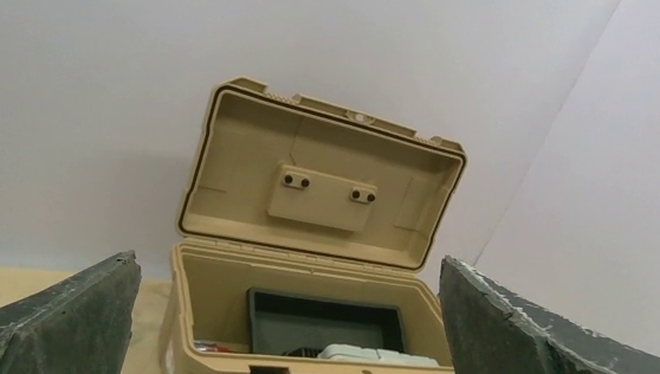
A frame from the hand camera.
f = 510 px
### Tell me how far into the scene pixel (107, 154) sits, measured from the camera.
~79.9 centimetres

